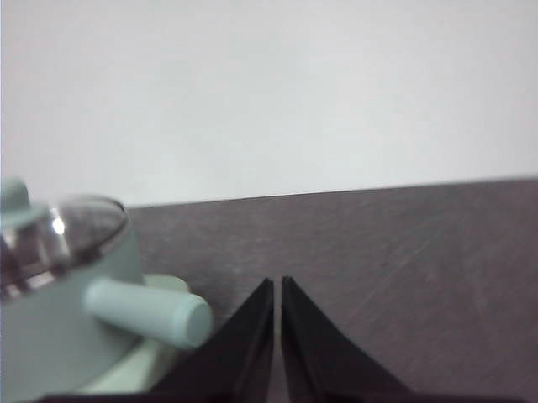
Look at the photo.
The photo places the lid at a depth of 13.0in.
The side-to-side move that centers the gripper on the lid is 7.6in to the left.
